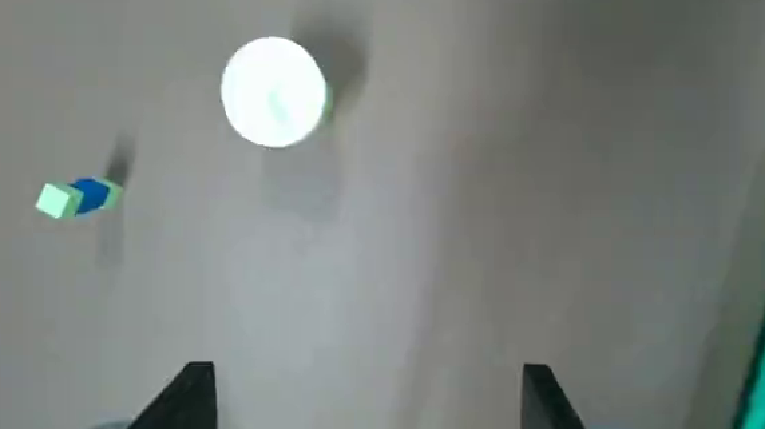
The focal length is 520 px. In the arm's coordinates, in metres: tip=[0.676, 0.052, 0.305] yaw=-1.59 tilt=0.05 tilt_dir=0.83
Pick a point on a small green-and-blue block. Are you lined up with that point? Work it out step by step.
Small green-and-blue block: pixel (78, 199)
Spot straight below the gripper: (408, 226)
Error right in the image ≈ -0.264 m
Error up in the image ≈ 0.028 m
Image right, in the arm's axes = (cos(yaw), sin(yaw)) = (cos(-1.59), sin(-1.59)) = (-0.019, -1.000)
Image up, in the arm's axes = (-sin(yaw), cos(yaw)) = (1.000, -0.019)
Move = error right × image right + error up × image up = -0.264 × (-0.019, -1.000) + 0.028 × (1.000, -0.019) = (0.033, 0.263) m
Goal = tip + move = (0.676, 0.052) + (0.033, 0.263) = (0.709, 0.315) m
Length of the move = √(0.033² + 0.263²) = 0.265 m
Lined up (within 0.02 m)? 0.265 ≥ 0.02, so no
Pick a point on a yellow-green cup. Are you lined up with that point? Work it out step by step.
Yellow-green cup: pixel (274, 92)
Spot straight below the gripper: (408, 226)
Error right in the image ≈ -0.091 m
Error up in the image ≈ 0.107 m
Image right, in the arm's axes = (cos(yaw), sin(yaw)) = (cos(-1.59), sin(-1.59)) = (-0.019, -1.000)
Image up, in the arm's axes = (-sin(yaw), cos(yaw)) = (1.000, -0.019)
Move = error right × image right + error up × image up = -0.091 × (-0.019, -1.000) + 0.107 × (1.000, -0.019) = (0.109, 0.089) m
Goal = tip + move = (0.676, 0.052) + (0.109, 0.089) = (0.785, 0.141) m
Length of the move = √(0.109² + 0.089²) = 0.141 m
Lined up (within 0.02 m)? 0.141 ≥ 0.02, so no
